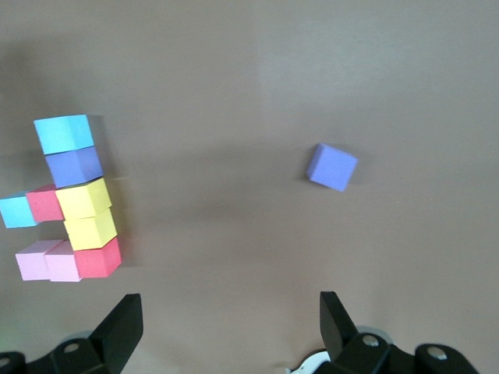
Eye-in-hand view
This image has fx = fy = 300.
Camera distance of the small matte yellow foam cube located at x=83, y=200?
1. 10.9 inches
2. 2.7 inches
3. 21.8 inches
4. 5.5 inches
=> 3. 21.8 inches
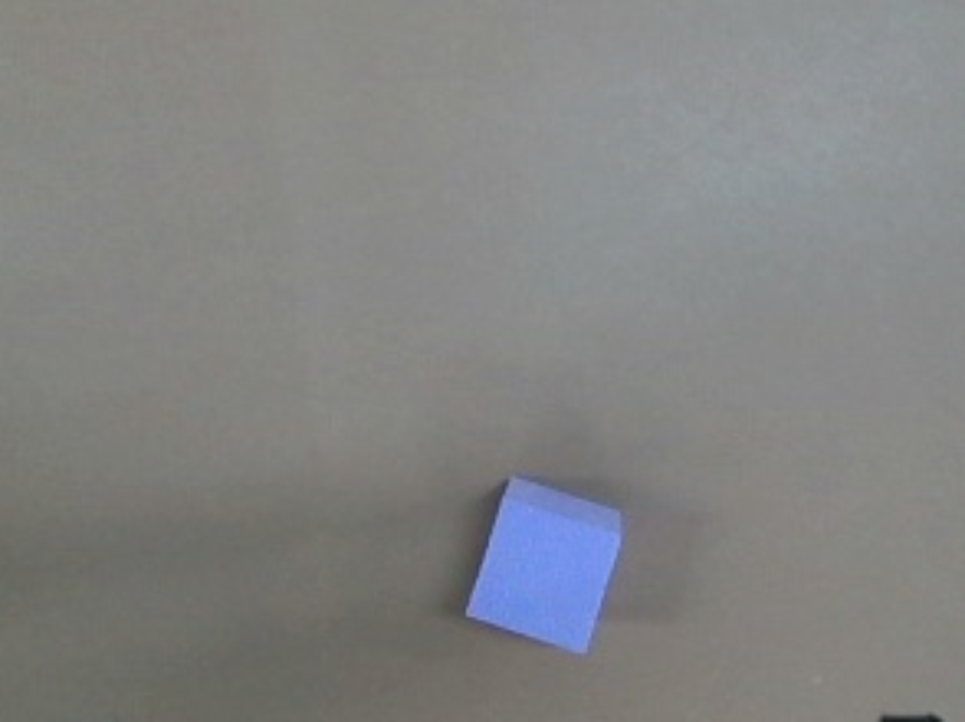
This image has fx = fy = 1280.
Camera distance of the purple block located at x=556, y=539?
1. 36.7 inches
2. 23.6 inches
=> 2. 23.6 inches
